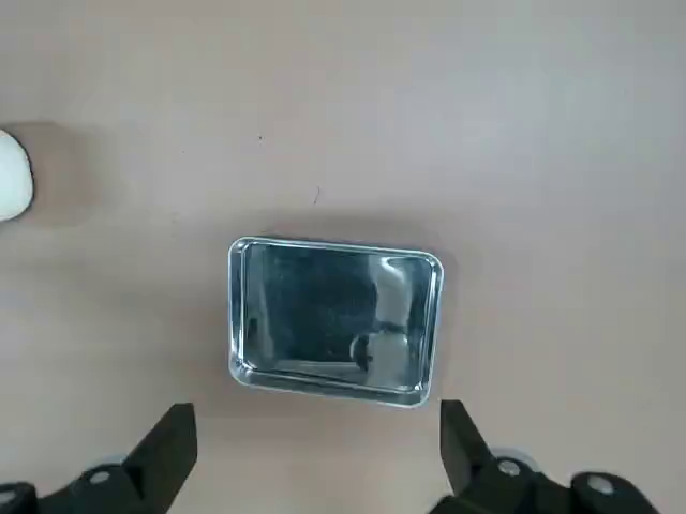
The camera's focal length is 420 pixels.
(1) The shallow square shiny steel tray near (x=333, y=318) closer than 50 centimetres to the fingertips? Yes or no?
Solution: yes
